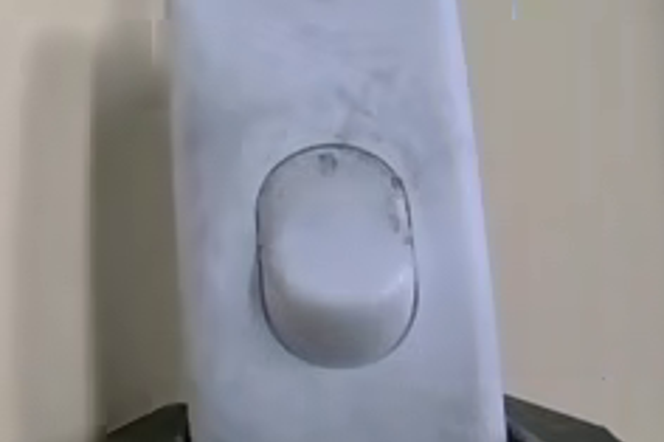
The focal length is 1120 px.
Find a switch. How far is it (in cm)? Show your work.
Pixel: (333, 209)
Edges: (328, 148), (345, 367)
Size in the image = sqrt((345 - 328)**2 + (367 - 148)**2) = 220 px
Real size ~ 1.8 cm
Depth = focal length * real size / size in the image = 1120 * 1.8 / 220 = 9.2 cm
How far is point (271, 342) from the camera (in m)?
0.09
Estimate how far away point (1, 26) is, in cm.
10.3
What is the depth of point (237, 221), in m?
0.09
